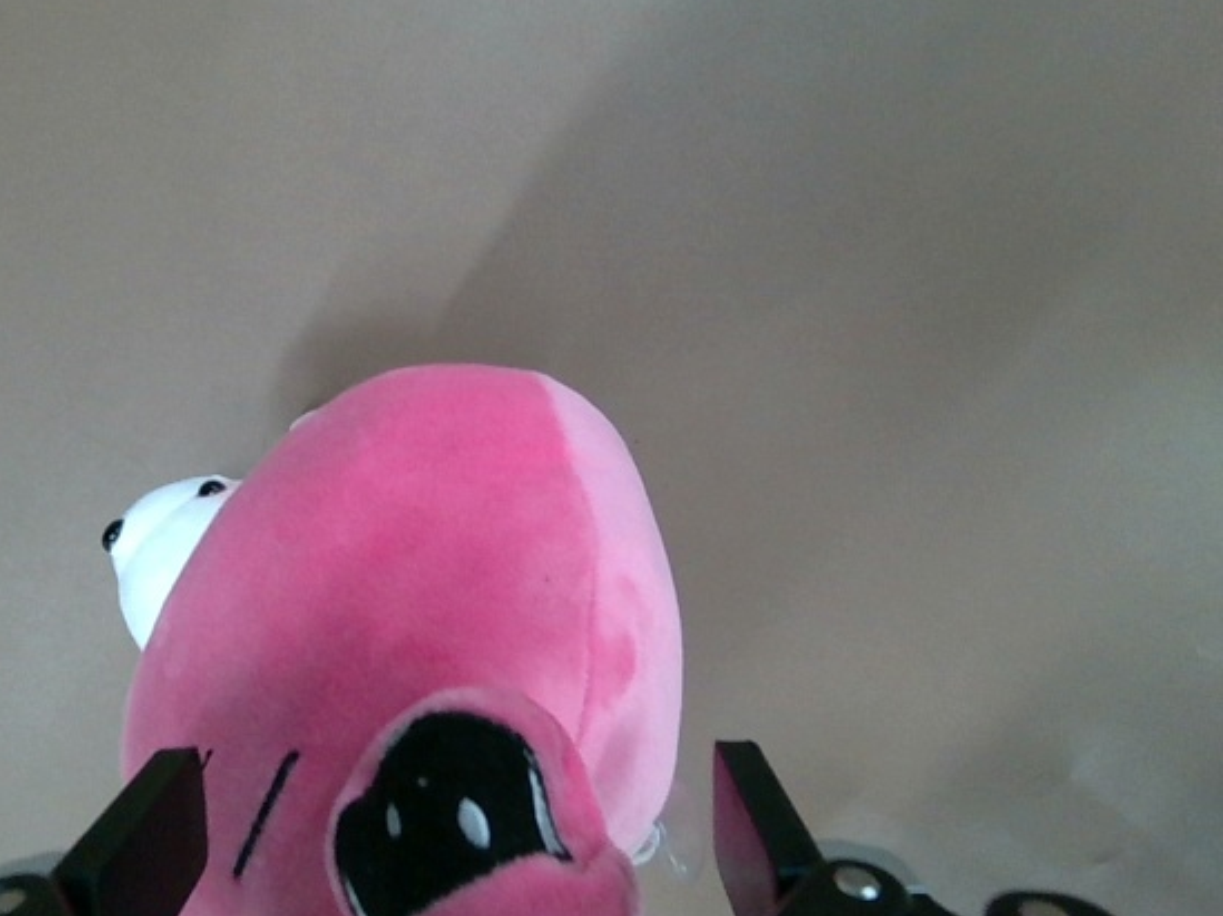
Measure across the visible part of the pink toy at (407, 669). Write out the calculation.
Physical size ≈ 13.0 cm
Edge pixels: (139, 669), (680, 669)
Size in pixels = 680 - 139 = 541 px
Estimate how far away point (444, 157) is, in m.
0.436
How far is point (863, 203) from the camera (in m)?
0.451
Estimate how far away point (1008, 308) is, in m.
0.473
